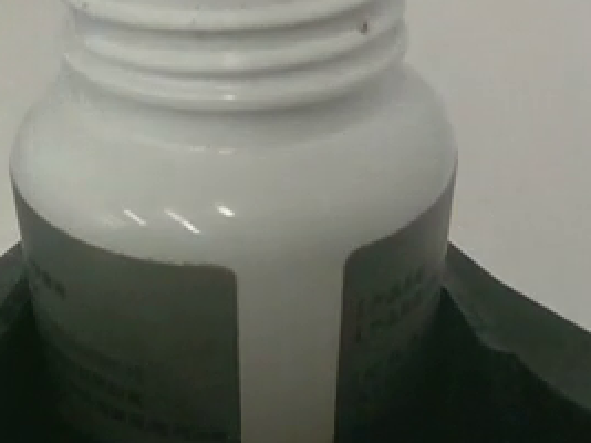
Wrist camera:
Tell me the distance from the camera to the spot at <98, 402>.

95 millimeters.

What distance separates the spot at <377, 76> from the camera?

84 millimeters.

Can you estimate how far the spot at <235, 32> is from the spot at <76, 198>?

24 millimeters.

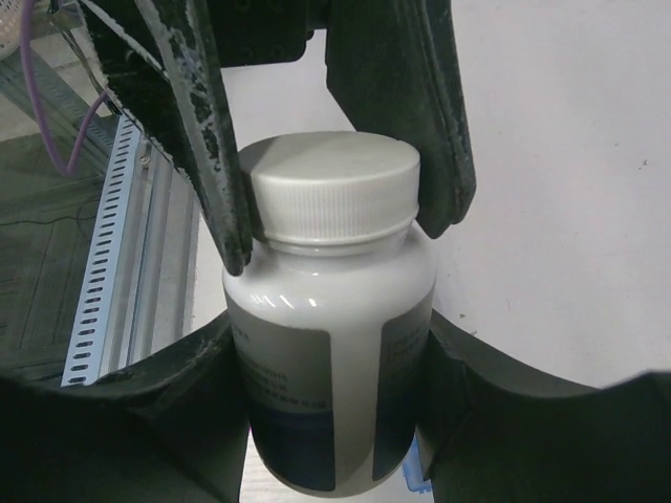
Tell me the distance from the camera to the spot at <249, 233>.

73 millimeters.

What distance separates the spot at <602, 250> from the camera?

317 millimeters.

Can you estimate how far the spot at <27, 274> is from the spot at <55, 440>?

1756 millimeters.

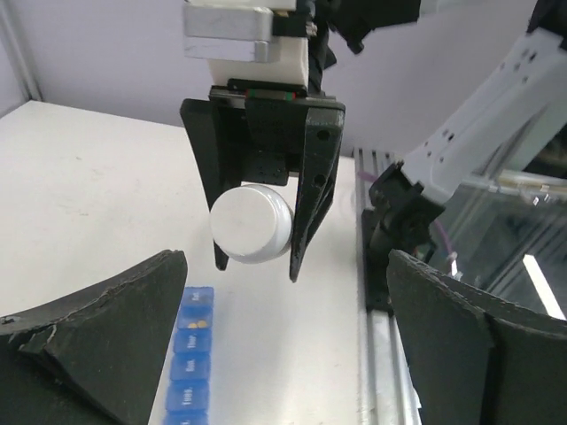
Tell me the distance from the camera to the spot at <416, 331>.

113 millimeters.

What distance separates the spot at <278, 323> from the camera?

425 millimeters.

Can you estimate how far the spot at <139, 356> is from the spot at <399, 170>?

394 millimeters.

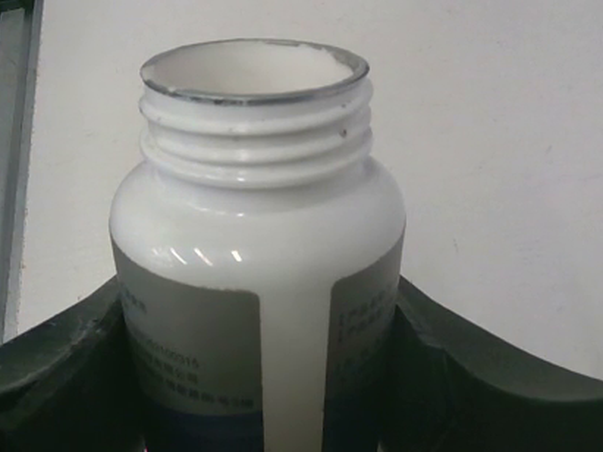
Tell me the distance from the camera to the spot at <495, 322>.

312 millimeters.

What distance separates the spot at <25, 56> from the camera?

427 millimeters.

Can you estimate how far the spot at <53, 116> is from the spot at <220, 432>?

363 millimeters.

